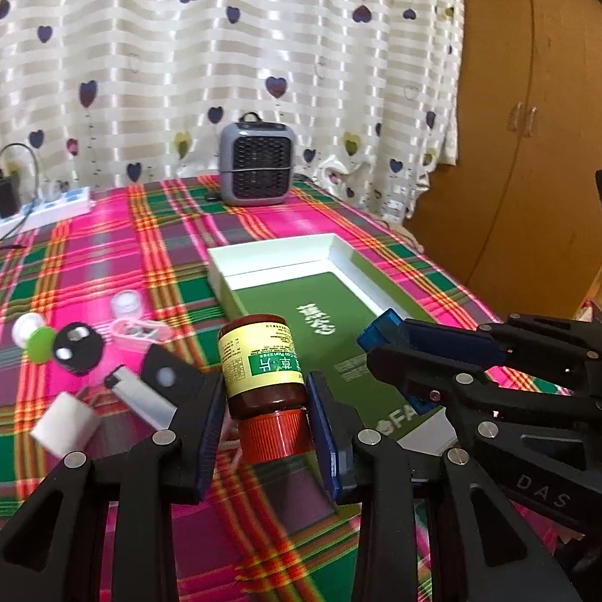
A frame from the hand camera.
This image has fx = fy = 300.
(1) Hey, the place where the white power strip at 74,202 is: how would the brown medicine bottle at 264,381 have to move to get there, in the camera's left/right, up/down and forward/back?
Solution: left: 0.301 metres / up: 0.187 metres / forward: 0.290 metres
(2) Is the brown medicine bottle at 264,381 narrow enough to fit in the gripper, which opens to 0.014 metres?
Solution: nope
